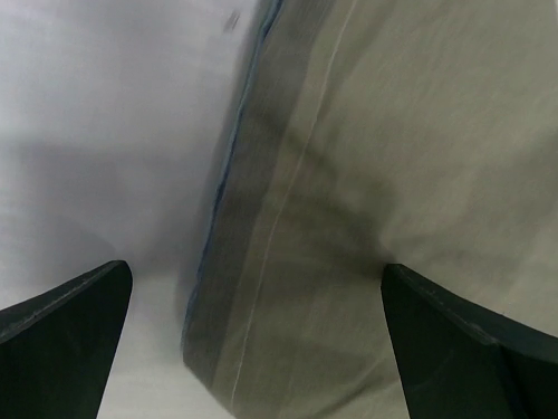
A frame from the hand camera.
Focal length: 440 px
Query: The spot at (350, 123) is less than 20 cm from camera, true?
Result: Yes.
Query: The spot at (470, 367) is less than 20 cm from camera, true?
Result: Yes.
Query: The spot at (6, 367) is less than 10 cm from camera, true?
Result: Yes.
